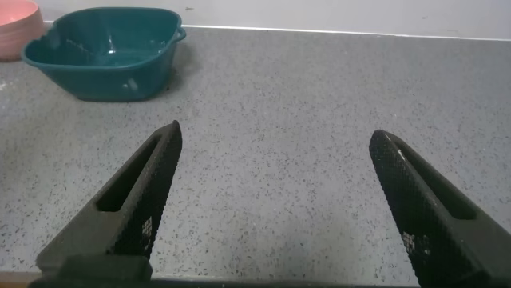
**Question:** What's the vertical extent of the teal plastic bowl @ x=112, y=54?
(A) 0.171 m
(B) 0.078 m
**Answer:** (B)

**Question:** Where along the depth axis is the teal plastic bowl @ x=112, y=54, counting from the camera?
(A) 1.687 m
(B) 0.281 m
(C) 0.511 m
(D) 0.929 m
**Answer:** (C)

